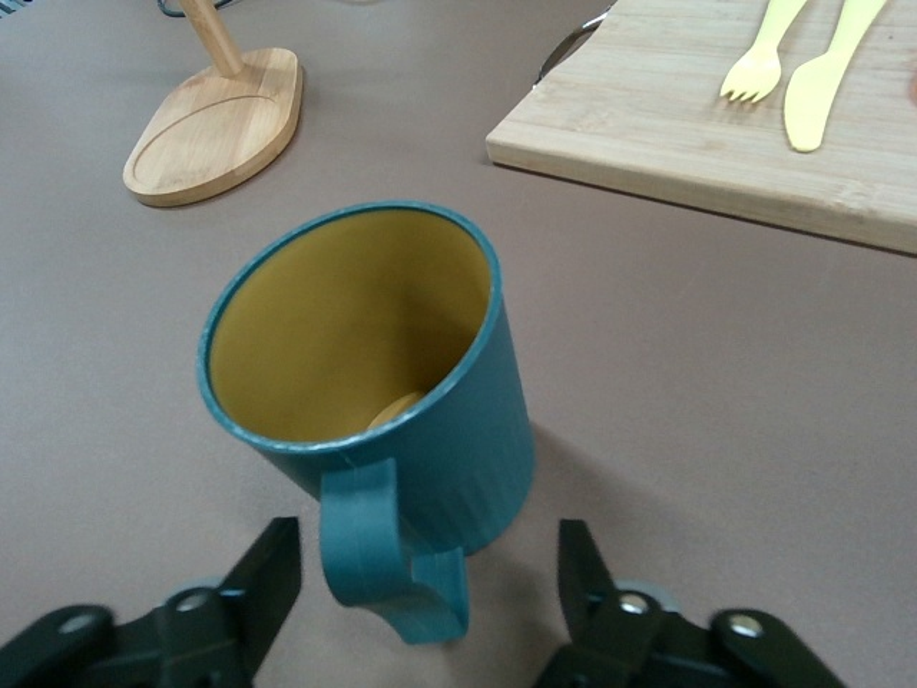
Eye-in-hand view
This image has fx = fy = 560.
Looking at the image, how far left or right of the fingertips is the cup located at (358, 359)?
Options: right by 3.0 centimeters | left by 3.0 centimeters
left by 3.0 centimeters
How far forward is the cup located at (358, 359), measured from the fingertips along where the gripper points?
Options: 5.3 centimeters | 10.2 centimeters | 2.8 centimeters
5.3 centimeters
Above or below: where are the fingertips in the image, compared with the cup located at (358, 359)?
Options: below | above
below
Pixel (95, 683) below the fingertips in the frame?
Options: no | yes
yes
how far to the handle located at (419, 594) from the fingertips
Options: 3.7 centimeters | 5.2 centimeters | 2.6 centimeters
3.7 centimeters
